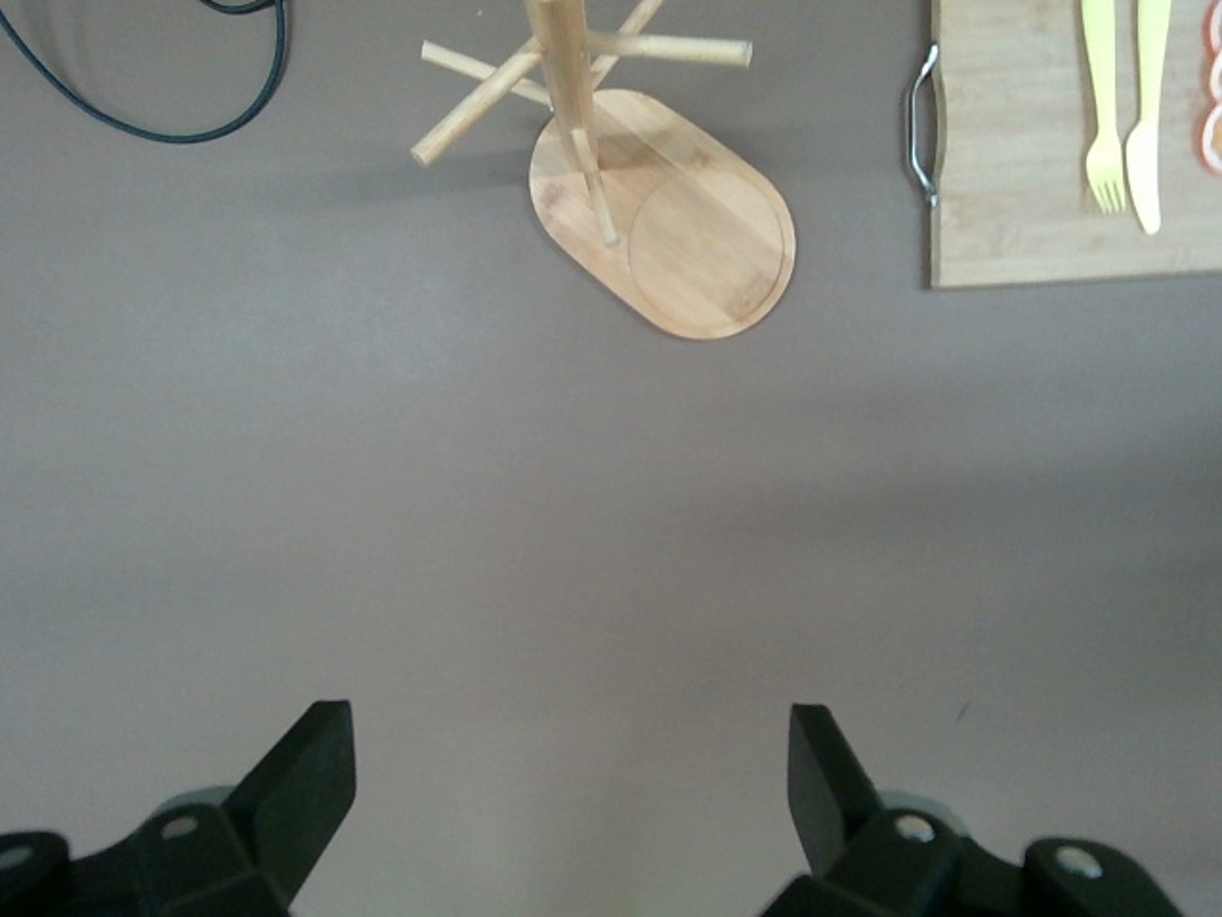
object width the light wooden board located at <701, 258>: 14 cm
the light wooden board located at <701, 258> depth estimate: 57 cm
the light wooden board located at <701, 258> major axis length: 22 cm
